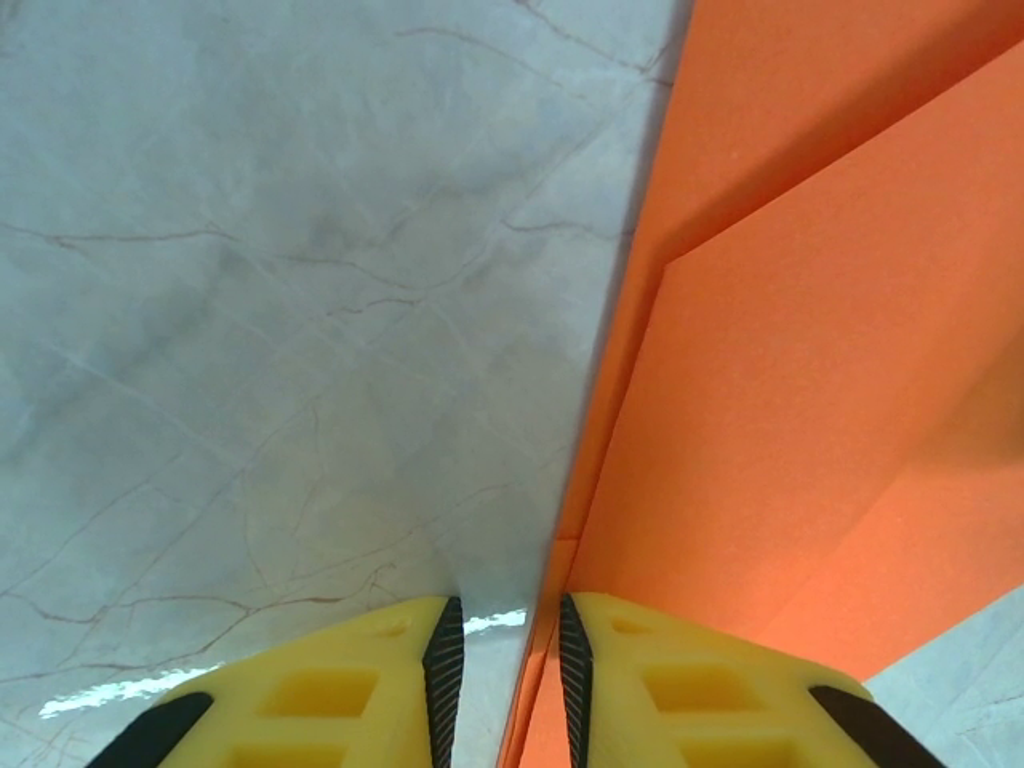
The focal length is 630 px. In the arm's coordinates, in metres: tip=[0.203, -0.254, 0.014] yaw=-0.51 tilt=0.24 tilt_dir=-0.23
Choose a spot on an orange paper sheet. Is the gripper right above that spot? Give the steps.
Orange paper sheet: pixel (788, 84)
Spot straight below the gripper: (506, 618)
Error right in the picture ≈ 0.032 m
Error up in the picture ≈ 0.072 m
Picture right, in the arm's axes = (cos(yaw), sin(yaw)) = (cos(-0.51), sin(-0.51)) = (0.873, -0.488)
Picture up, in the arm's axes = (-sin(yaw), cos(yaw)) = (0.488, 0.873)
Move = error right · picture right + error up · picture up = 0.032 · (0.873, -0.488) + 0.072 · (0.488, 0.873) = (0.063, 0.047) m
New position = tip + move = (0.203, -0.254) + (0.063, 0.047) = (0.266, -0.207) m
Length of the move = √(0.063² + 0.047²) = 0.079 m
Lined up (within 0.02 m)? 0.079 ≥ 0.02, so no
